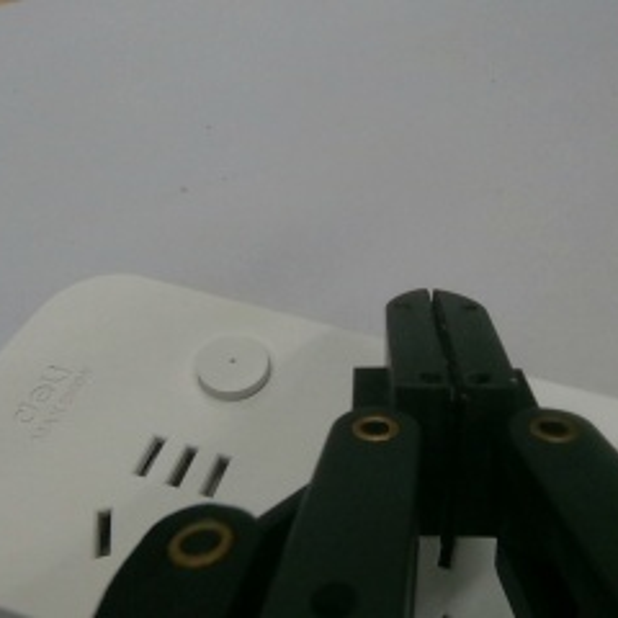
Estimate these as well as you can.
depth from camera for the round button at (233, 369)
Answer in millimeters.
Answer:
Approximately 110mm.
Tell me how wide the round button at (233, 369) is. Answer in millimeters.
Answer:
It's about 14mm across.
